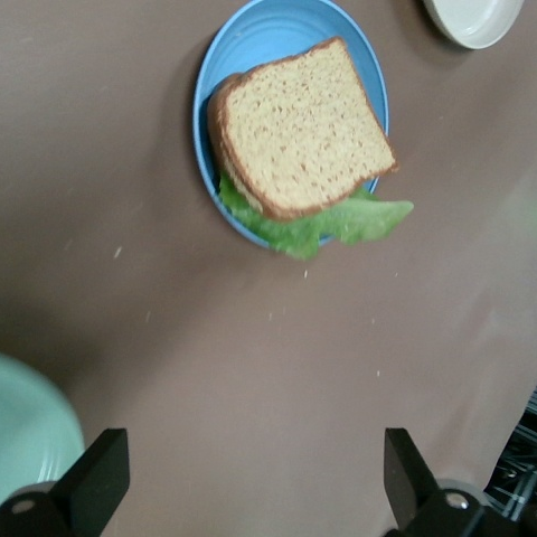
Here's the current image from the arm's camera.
I need the offset from my fingertips to the green lettuce leaf along my own left/right, up/down and forward/back axes.
a. 7 centimetres right, 9 centimetres up, 21 centimetres forward
b. 7 centimetres left, 9 centimetres up, 21 centimetres forward
c. 7 centimetres left, 9 centimetres down, 21 centimetres forward
d. 7 centimetres right, 9 centimetres down, 21 centimetres forward
-> a. 7 centimetres right, 9 centimetres up, 21 centimetres forward
up or down, tool frame, gripper line to the bread slice, how far
a. 15 centimetres up
b. 15 centimetres down
-> a. 15 centimetres up
Given the gripper's current pointing direction, how far ahead of the fingertips is the blue plate @ [267, 30]?
a. 54 centimetres
b. 91 centimetres
c. 19 centimetres
d. 32 centimetres
-> c. 19 centimetres
From fingertips to the mint-green plate @ [2, 430], what's the distance?
a. 40 centimetres
b. 21 centimetres
c. 76 centimetres
d. 144 centimetres
-> b. 21 centimetres
Sideways, where's the bread slice compared to the fingertips? Round it.
-> 2 centimetres right
Tell me the distance between the camera and the bread slice.
a. 32 centimetres
b. 15 centimetres
-> a. 32 centimetres
